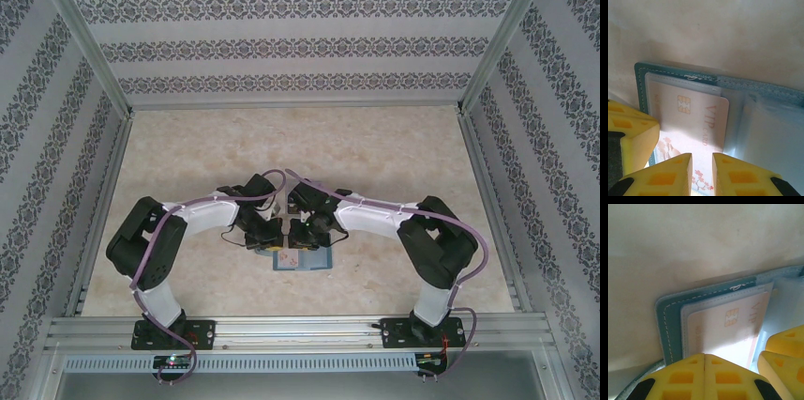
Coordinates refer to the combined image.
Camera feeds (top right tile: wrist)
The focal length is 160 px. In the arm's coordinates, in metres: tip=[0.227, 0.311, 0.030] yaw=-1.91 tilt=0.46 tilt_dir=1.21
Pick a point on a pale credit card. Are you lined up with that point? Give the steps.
Pale credit card: at (693, 118)
Going straight down, the gripper lands at: (710, 147)
Gap right in the image ≈ -0.011 m
Gap up in the image ≈ 0.019 m
Image right, in the arm's axes = (cos(yaw), sin(yaw)) = (cos(-1.91), sin(-1.91)) = (-0.333, -0.943)
Image up, in the arm's axes = (-sin(yaw), cos(yaw)) = (0.943, -0.333)
Move = gap right × image right + gap up × image up = -0.011 × (-0.333, -0.943) + 0.019 × (0.943, -0.333) = (0.022, 0.004) m
Target = tip + move = (0.227, 0.311) + (0.022, 0.004) = (0.249, 0.315) m
Length of the move = √(0.022² + 0.004²) = 0.022 m
Lined up (within 0.02 m)? 0.022 ≥ 0.02, so no
